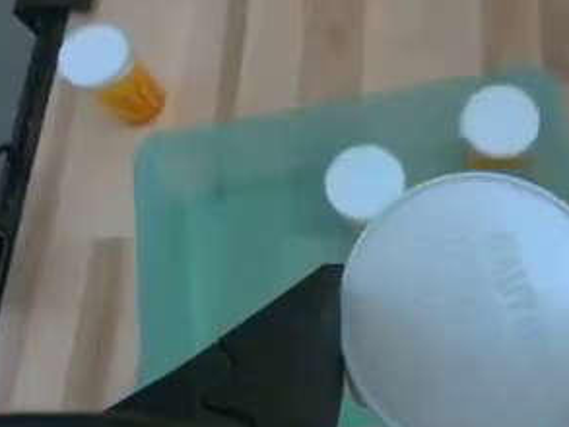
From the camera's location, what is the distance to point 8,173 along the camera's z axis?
489 millimetres

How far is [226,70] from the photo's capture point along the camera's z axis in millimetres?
479

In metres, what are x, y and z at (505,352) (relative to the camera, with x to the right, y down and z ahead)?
(0.032, 0.020, 0.087)

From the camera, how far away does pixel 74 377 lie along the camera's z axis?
0.430 meters

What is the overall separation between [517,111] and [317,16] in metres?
0.195

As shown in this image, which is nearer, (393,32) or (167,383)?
(167,383)

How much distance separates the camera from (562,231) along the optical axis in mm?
91

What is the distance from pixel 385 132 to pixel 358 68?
68 mm

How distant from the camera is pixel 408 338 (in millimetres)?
91

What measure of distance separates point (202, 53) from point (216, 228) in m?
0.139

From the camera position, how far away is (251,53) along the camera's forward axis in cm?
47.8

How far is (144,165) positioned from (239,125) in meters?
0.059

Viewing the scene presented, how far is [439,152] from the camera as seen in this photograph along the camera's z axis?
41.9cm

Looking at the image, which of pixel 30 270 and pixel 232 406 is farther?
pixel 30 270

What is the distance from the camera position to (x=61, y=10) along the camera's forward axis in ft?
1.721

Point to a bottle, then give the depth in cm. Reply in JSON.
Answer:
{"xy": [478, 313], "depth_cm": 8.9}

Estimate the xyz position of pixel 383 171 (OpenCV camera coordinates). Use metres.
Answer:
(0.056, -0.023, 0.350)

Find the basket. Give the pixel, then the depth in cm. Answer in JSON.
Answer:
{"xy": [208, 216], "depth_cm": 44.4}

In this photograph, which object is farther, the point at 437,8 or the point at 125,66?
the point at 437,8
